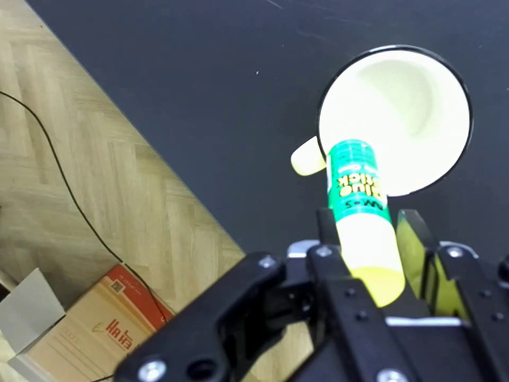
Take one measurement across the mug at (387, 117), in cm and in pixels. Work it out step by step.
Actual size ~ 9.2 cm
Opposite edges: (320, 102), (469, 137)
Size in pixels = sqrt((469 - 320)**2 + (137 - 102)**2) = 153 px
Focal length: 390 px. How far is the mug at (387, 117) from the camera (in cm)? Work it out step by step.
Distance = focal length * actual size / size in pixels = 390 * 9.2 / 153 = 23.5 cm
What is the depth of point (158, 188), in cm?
122.6
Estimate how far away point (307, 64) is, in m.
0.316
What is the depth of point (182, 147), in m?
0.362
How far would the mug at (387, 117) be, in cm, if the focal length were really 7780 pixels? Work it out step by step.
Distance = focal length * actual size / size in pixels = 7780 * 9.2 / 153 = 467.8 cm
